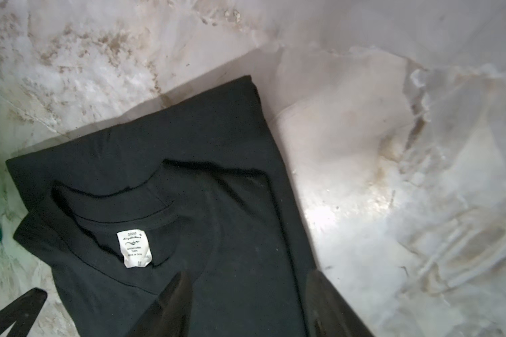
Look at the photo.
fingertip approach distance the cloth located at [204, 215] ... 6.0 cm
sideways alignment to the cloth located at [204, 215] ... Left: 3.3 cm
